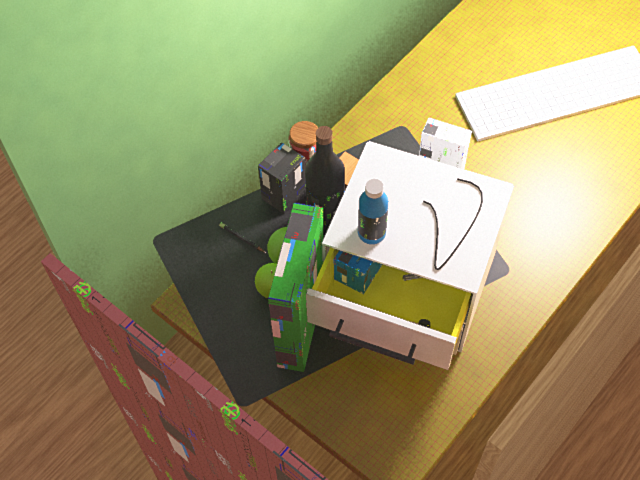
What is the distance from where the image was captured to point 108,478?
2.616 metres

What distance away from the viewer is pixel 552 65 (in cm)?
220.4

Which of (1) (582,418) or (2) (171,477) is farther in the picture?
(1) (582,418)

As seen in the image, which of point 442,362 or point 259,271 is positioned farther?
point 259,271

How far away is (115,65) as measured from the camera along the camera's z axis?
6.224 ft

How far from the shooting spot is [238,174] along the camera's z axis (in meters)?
2.578

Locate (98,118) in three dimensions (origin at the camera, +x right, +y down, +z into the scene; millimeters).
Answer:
(-443, -243, 1950)

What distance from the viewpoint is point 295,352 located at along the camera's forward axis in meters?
1.762

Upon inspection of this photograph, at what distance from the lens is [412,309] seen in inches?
69.09

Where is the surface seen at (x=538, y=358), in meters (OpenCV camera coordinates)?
(0.621, 0.337, 2.772)

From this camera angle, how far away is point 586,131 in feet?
6.915

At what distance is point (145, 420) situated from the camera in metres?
1.967

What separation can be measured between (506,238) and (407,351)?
410 millimetres

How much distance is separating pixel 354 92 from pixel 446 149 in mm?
992

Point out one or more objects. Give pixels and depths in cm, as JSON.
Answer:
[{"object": "bottle", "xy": [373, 213], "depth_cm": 160.5}]

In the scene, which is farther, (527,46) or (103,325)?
(527,46)

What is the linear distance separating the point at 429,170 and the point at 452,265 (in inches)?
7.86

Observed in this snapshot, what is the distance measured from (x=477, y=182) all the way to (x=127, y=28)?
2.378 feet
